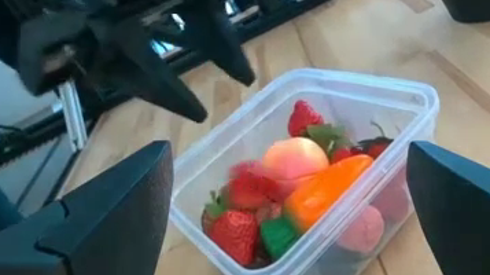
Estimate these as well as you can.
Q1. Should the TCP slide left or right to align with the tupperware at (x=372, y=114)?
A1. right

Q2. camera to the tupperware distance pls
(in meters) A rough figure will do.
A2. 0.33 meters

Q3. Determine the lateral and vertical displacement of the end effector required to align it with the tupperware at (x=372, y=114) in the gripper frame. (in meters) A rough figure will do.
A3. right: 0.07 meters, down: 0.08 meters

